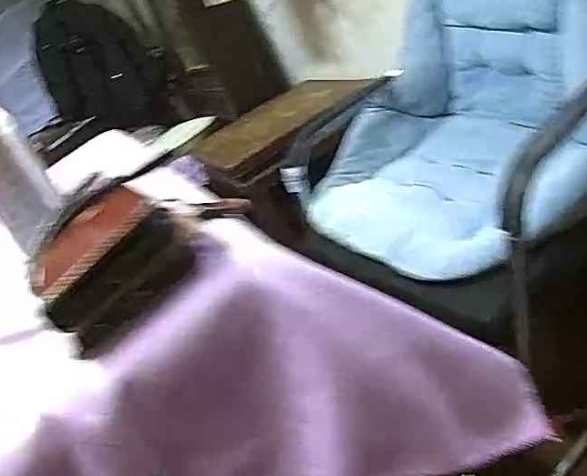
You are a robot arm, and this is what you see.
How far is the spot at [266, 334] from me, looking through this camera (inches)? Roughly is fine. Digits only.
10

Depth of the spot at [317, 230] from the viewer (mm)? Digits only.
956

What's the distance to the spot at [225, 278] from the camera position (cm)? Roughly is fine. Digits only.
26

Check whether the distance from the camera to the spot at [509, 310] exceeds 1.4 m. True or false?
false

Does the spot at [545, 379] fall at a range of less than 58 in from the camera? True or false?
true

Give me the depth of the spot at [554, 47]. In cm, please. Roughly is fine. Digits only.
76

